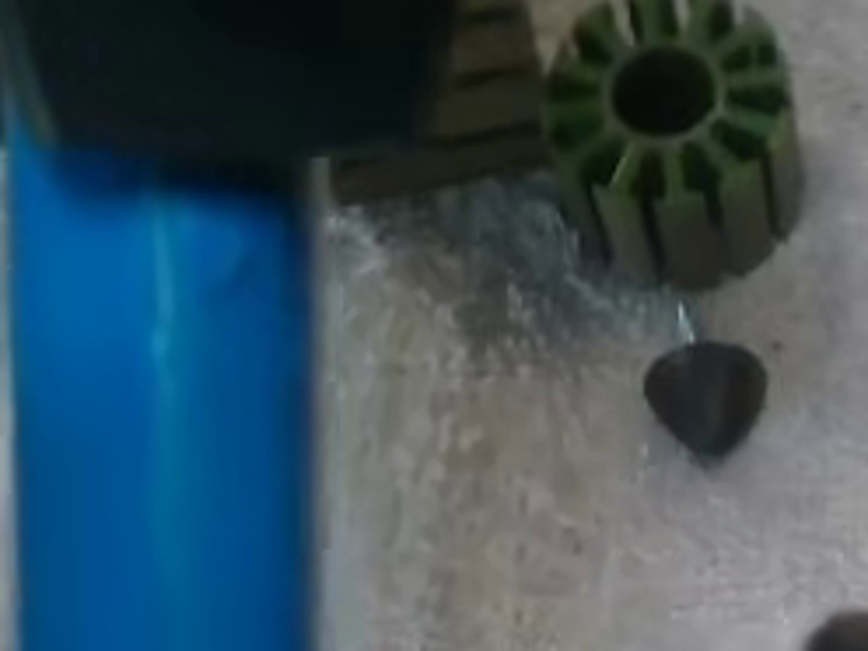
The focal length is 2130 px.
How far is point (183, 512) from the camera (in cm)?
12.0
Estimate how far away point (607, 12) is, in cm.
36.1
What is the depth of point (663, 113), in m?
0.357
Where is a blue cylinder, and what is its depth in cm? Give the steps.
Pixel: (162, 292)
Edges: (20, 515), (311, 512)
Span in pixels = sqrt((311 - 20)**2 + (515 - 512)**2) = 291 px
Actual span ~ 1.7 cm
Depth = focal length * actual span / span in pixels = 2130 * 1.7 / 291 = 12.4 cm
